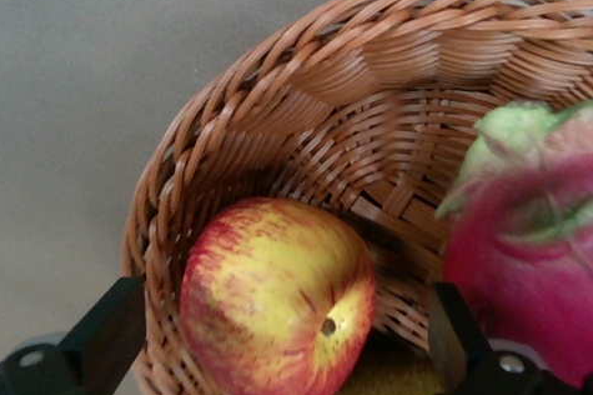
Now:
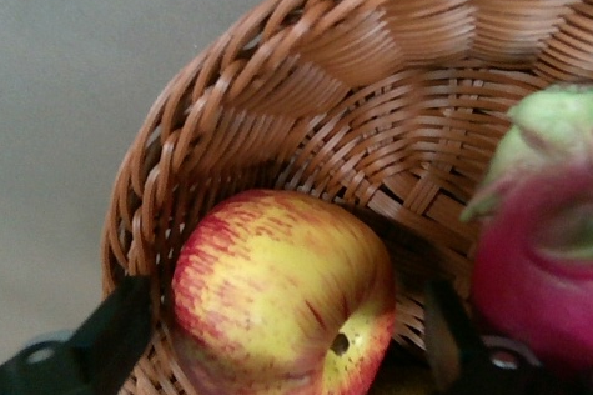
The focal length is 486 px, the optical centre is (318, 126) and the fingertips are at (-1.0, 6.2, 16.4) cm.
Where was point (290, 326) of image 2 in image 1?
[286, 311]
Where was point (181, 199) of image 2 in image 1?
[190, 208]
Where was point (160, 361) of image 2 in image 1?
[172, 349]
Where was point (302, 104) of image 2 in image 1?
[293, 123]
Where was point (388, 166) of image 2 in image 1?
[368, 175]
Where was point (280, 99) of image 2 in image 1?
[274, 120]
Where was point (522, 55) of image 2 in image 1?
[480, 79]
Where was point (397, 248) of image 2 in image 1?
[376, 246]
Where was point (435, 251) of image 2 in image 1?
[409, 249]
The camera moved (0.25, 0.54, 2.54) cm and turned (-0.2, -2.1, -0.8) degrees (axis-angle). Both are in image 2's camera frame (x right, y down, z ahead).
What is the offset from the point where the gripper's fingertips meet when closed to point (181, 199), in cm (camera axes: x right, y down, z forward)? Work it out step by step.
Match in image 1: (190, 208)
Lens distortion: small
Without the rotation = (190, 208) rotated by (0.2, 2.1, 0.8) degrees = (208, 204)
Shift in x = 208 - 181 = 27 px
Pixels from centre = 208 - 318 = -110 px
Depth = (focal length × move right - pixels from centre × move ahead) / shift = (486 × 0.25 - (-110) × 2.54) / 27 = (121.5 - (-279.4)) / 27 = 400.9 / 27 = 14.8 cm
Right of the camera = (x - centre x) × depth / focal length = (181 - 318) × 14.8 / 486 = -4.2 cm
Down from the camera = (y - centre y) × depth / focal length = (199 - 126) × 14.8 / 486 = 2.2 cm
Offset = (right, down, depth) - fingertips = (-4.2, 2.2, 14.8) - (-1.0, 6.2, 16.4) = (-3.2, -4.0, -1.6) cm
Is that point where the fingertips would close? no
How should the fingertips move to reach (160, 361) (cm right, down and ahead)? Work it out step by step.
Match in image 1: (172, 349)
Lens distortion: small
Without the rotation = (172, 349) rotated by (0.2, 2.1, 0.8) degrees = (188, 343)
Shift in x = 188 - 160 = 28 px
Pixels from centre = 188 - 318 = -130 px
Depth = (focal length × move right - pixels from centre × move ahead) / shift = (486 × 0.25 - (-130) × 2.54) / 28 = (121.5 - (-330.2)) / 28 = 451.7 / 28 = 16.1 cm
Right of the camera = (x - centre x) × depth / focal length = (160 - 318) × 16.1 / 486 = -5.2 cm
Down from the camera = (y - centre y) × depth / focal length = (361 - 126) × 16.1 / 486 = 7.8 cm
Offset = (right, down, depth) - fingertips = (-5.2, 7.8, 16.1) - (-1.0, 6.2, 16.4) = (-4.2, 1.6, -0.3) cm
Is that point where the fingertips would close? maybe
